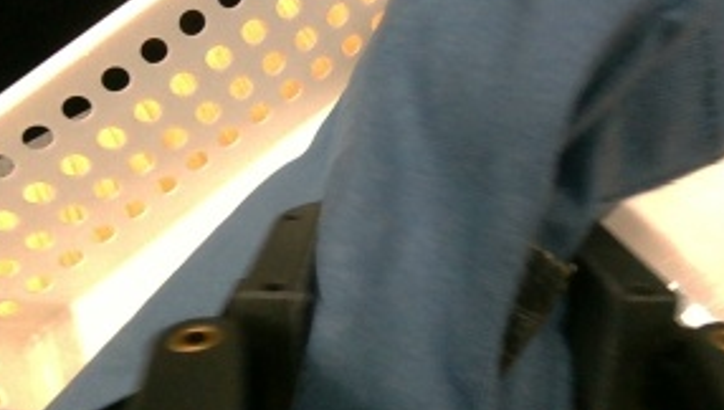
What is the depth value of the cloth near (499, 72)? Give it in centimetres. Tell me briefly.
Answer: 7.1 cm.
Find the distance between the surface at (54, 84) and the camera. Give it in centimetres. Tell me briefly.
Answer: 16.7 cm.
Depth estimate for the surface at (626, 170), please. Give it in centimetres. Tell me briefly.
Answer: It's 9.3 cm away.
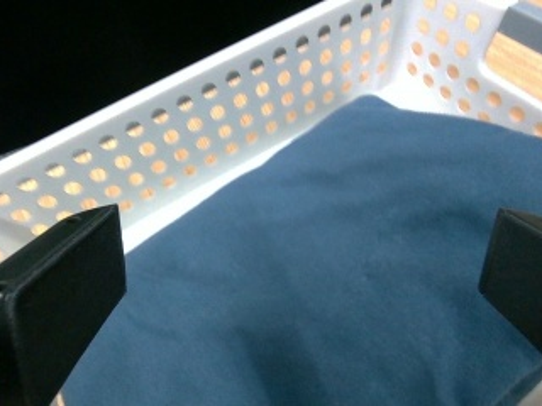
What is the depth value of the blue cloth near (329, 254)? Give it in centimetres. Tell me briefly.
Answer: 16.6 cm.
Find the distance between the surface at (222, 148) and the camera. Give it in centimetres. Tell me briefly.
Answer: 23.2 cm.
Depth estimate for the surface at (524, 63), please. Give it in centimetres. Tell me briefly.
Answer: It's 27.3 cm away.
